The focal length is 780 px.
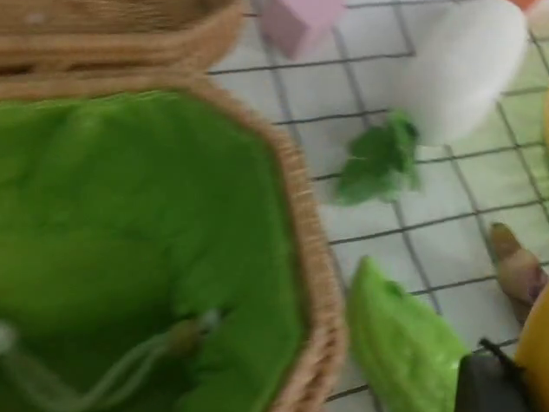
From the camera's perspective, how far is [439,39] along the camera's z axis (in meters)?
0.49

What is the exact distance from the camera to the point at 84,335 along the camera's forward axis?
37.9 cm

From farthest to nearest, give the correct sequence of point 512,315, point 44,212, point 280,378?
1. point 512,315
2. point 44,212
3. point 280,378

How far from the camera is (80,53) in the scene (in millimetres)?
349

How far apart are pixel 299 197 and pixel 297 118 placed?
187 millimetres

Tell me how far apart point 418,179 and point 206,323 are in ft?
0.61

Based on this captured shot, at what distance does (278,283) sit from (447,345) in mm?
112

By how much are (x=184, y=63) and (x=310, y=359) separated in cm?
18.1

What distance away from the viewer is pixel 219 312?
350 mm

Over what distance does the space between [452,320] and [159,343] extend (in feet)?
0.55

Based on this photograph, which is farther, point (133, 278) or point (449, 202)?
point (449, 202)

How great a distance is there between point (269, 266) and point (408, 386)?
9.9 centimetres

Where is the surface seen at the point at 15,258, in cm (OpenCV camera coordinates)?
(-12.0, 2.4, 37.1)

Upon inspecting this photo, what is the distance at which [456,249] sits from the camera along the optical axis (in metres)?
0.46

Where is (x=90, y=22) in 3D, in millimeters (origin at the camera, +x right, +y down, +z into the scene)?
(-101, -101, 438)

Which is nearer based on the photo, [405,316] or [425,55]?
[405,316]

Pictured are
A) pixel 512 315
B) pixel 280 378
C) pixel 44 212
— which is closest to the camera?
pixel 280 378

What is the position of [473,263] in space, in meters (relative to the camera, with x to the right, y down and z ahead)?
(0.118, 0.034, 0.460)

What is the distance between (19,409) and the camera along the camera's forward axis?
35.7 cm

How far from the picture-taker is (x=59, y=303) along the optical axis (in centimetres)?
37.7

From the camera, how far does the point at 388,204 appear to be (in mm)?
466

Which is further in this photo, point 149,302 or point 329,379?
point 149,302

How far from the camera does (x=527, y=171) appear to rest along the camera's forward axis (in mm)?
507
